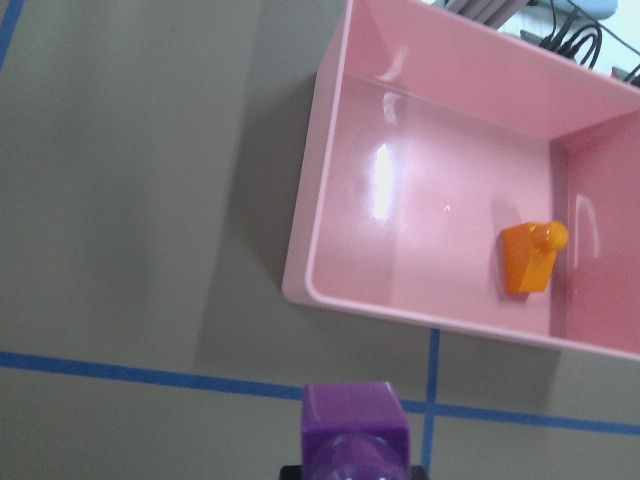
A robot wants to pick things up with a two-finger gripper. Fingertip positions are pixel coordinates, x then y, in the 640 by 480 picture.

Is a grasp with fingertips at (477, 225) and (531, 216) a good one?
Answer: No

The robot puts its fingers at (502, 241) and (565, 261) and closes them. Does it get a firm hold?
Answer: Yes

